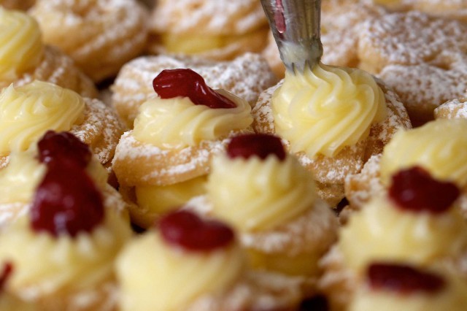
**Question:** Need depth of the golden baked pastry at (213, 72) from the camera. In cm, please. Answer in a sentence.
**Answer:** From the viewpoint of this photo, the golden baked pastry at (213, 72) is 34 centimetres away.

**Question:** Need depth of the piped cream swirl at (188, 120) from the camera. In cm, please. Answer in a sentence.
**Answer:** From the viewpoint of this photo, the piped cream swirl at (188, 120) is 28 centimetres away.

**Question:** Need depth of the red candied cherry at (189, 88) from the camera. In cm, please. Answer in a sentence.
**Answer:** From the viewpoint of this photo, the red candied cherry at (189, 88) is 29 centimetres away.

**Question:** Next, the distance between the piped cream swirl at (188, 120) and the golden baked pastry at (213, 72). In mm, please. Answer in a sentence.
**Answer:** In the real scene, the piped cream swirl at (188, 120) and the golden baked pastry at (213, 72) are separated by 63 millimetres, point to point.

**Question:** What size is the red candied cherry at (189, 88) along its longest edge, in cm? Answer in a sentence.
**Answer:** A ruler laid along the red candied cherry at (189, 88) would read about 3 centimetres.

